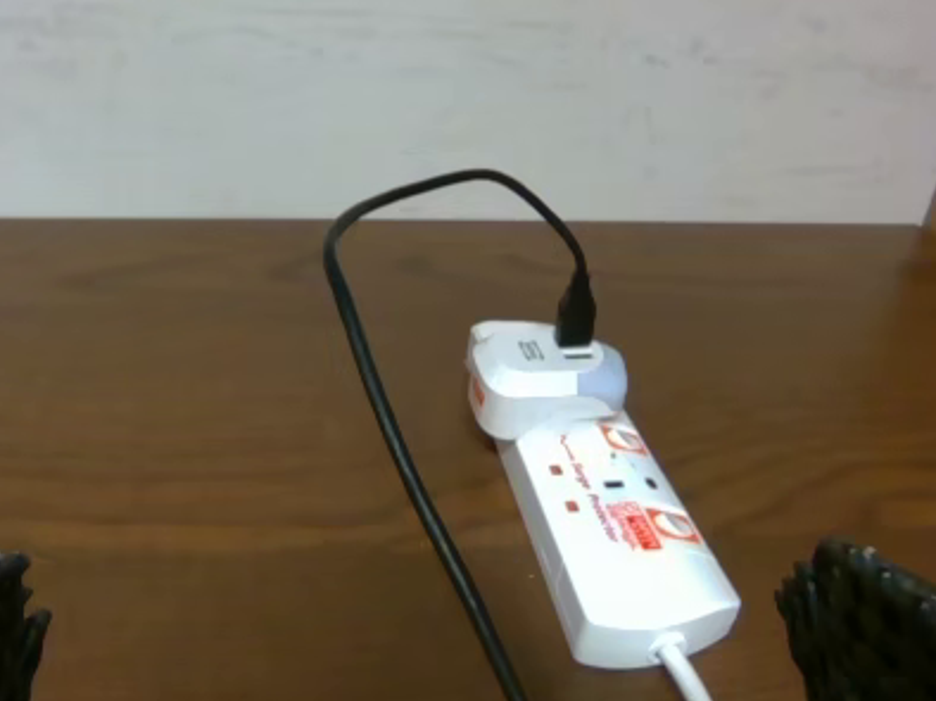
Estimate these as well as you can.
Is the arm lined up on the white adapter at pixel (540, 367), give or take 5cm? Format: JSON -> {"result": false}
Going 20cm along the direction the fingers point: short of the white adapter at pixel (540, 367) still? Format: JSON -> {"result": true}
